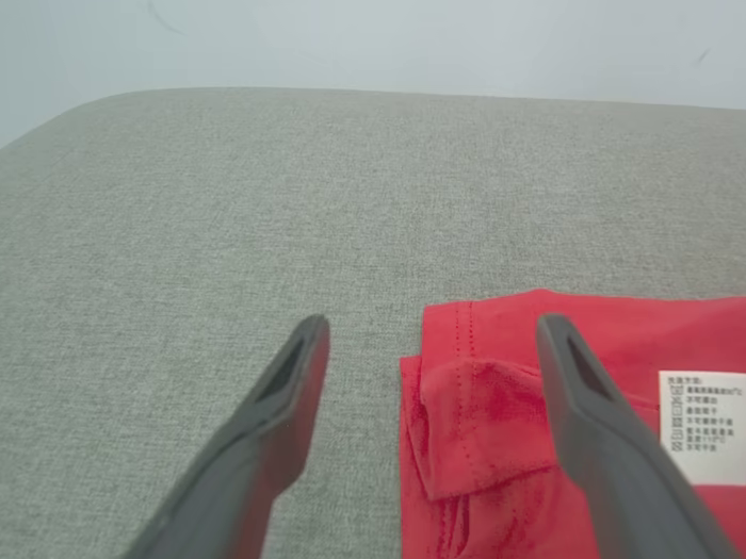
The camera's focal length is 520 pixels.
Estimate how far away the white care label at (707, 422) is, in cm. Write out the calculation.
Actual size ≈ 3.2 cm
Edge pixels: (707, 372), (707, 483)
Size in the image = 483 − 372 = 111 px
Depth = focal length × actual size ÷ size in the image = 520 × 3.2 ÷ 111 = 15.0 cm
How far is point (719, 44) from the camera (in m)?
0.537
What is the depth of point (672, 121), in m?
0.357
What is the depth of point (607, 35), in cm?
54.1
